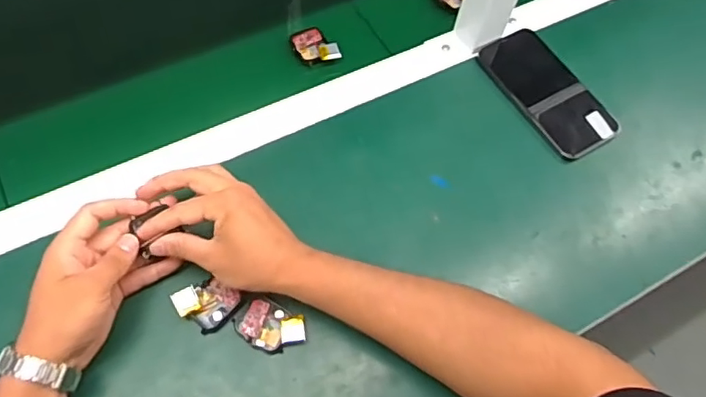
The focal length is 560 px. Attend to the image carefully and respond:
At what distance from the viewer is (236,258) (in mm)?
422

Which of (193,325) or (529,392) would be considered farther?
(193,325)

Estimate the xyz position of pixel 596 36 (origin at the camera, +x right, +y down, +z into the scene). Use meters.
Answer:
(0.273, -0.182, 0.623)

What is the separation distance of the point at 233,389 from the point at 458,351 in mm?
181

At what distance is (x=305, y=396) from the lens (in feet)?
1.454

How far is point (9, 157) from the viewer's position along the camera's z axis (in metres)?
0.529

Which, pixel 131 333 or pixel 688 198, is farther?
pixel 688 198

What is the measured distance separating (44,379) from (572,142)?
0.499 m

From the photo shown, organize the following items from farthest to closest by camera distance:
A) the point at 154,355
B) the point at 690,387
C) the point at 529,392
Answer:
the point at 690,387 > the point at 154,355 > the point at 529,392

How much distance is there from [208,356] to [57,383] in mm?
109

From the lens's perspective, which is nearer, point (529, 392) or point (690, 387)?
point (529, 392)

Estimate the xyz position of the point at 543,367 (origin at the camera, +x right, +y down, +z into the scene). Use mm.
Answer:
(134, 119, 390)

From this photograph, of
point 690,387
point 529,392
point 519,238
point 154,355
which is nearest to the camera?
point 529,392

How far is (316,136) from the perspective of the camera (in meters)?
0.542

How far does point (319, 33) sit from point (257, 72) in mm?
80

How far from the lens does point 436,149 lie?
550mm

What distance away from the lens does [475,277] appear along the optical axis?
0.502m

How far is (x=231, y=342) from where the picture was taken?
457 millimetres

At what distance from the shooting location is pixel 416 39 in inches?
24.23

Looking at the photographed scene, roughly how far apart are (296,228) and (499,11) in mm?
299

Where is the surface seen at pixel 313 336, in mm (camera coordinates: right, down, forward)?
(-33, 115, 463)

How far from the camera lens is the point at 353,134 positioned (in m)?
0.550

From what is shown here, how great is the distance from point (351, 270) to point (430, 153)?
0.171 metres
